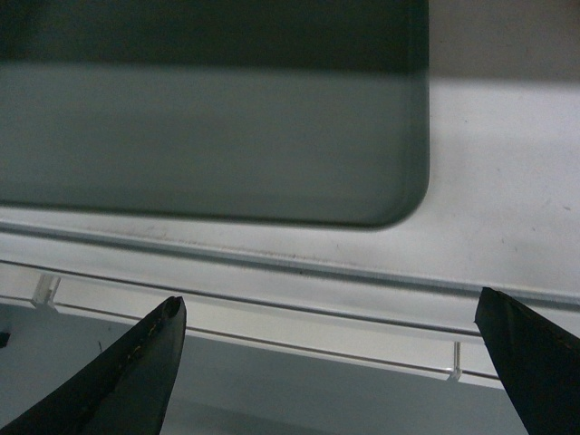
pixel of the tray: <209, 127>
